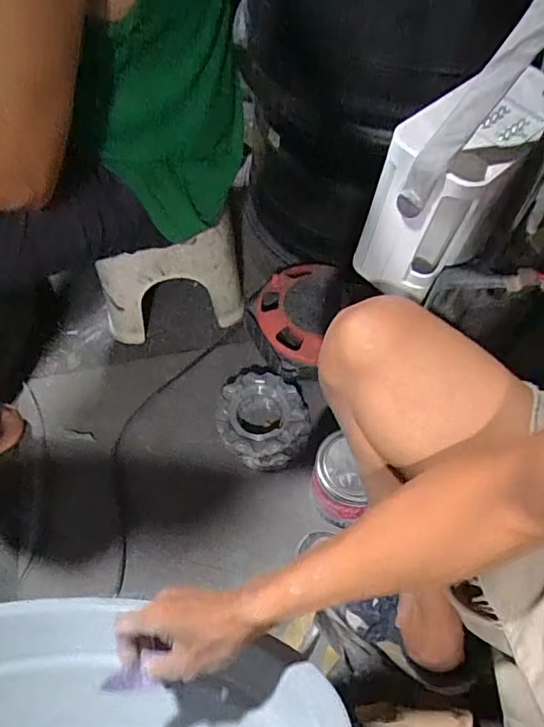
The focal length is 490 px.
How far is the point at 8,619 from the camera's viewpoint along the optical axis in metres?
0.496

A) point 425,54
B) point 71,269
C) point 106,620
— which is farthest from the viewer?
point 71,269

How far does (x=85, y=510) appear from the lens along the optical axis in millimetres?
699

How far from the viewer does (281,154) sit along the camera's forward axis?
80.1 centimetres

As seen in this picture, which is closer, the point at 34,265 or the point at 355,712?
the point at 355,712

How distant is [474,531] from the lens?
343mm

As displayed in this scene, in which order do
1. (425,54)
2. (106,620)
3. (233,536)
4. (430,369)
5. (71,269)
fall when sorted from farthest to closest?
(71,269) → (233,536) → (425,54) → (106,620) → (430,369)

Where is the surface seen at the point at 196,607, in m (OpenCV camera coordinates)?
(-0.067, 0.214, 0.406)

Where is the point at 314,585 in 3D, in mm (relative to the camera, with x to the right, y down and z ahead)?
(34, 178, 375)

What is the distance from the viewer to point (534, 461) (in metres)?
0.307

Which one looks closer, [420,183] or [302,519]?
[420,183]

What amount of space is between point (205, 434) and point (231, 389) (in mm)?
83

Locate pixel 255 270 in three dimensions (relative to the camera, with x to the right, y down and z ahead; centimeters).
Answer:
(-3.3, -16.4, 93.0)

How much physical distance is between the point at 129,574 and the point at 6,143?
0.530 metres

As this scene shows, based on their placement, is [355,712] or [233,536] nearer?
[355,712]

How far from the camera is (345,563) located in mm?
369

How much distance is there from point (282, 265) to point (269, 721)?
720 mm

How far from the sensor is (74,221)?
54.5 centimetres

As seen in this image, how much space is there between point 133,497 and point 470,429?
19.90 inches

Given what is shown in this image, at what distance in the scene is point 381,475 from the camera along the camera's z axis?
1.480ft

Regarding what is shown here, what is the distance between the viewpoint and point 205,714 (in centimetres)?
48.5

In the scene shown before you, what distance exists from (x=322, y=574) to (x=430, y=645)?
9.97 inches

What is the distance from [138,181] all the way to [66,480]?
44.6cm
